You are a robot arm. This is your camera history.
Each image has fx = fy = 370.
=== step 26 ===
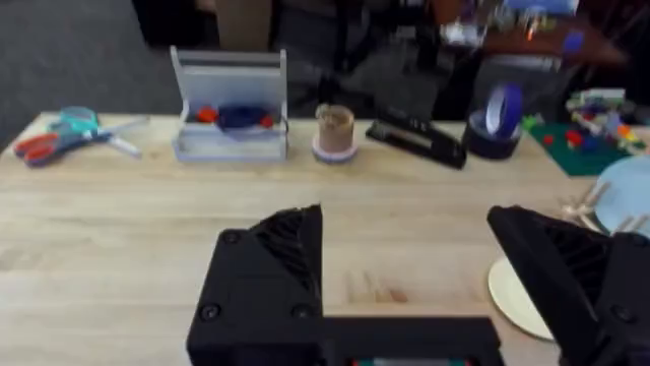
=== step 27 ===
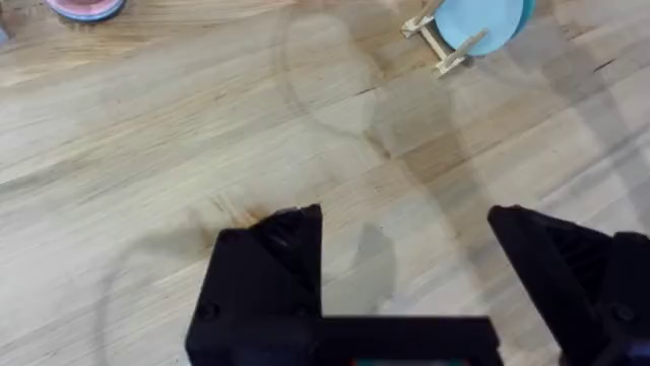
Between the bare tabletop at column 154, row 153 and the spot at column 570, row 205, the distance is 53.3 centimeters.
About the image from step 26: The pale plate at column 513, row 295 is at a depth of 45.5 centimeters.
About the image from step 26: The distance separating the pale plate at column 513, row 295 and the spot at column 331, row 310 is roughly 22.5 centimeters.
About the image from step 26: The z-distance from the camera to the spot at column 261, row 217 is 53.4 centimeters.
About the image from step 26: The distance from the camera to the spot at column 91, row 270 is 45.4 centimeters.
